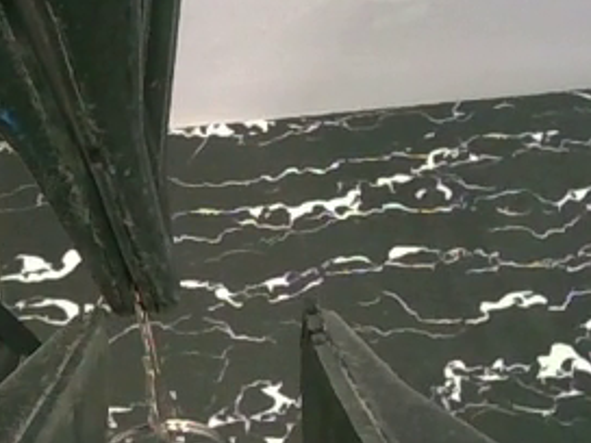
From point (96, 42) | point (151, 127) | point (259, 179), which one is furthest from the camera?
point (259, 179)

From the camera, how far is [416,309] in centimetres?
65.6

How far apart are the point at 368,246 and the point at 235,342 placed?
0.435 feet

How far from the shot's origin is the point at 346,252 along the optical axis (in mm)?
678

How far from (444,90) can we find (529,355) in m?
0.27

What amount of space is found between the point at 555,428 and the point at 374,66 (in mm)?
336

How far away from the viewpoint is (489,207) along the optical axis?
0.74 meters

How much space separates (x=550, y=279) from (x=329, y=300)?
17.1 cm

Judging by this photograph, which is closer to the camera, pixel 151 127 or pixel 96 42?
pixel 96 42

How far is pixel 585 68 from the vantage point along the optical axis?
0.87 meters

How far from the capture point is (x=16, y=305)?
0.59 m

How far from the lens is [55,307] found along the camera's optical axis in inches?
23.62

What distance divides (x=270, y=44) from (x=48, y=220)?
235mm

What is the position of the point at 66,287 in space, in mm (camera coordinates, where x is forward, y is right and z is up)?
(612, -152, -44)

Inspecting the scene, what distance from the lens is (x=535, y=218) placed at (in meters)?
0.74

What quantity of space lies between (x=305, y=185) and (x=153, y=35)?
0.54m

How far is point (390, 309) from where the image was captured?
653 mm

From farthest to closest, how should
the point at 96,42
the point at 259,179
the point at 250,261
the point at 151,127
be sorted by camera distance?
the point at 259,179, the point at 250,261, the point at 151,127, the point at 96,42

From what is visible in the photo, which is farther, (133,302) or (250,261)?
(250,261)

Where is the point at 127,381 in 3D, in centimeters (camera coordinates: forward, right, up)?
(57.2, -10.4, -9.8)

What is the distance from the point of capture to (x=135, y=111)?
15.0 centimetres

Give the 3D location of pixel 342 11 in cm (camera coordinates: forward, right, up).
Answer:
(75.4, 3.5, 16.7)

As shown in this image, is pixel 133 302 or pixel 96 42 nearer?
pixel 96 42
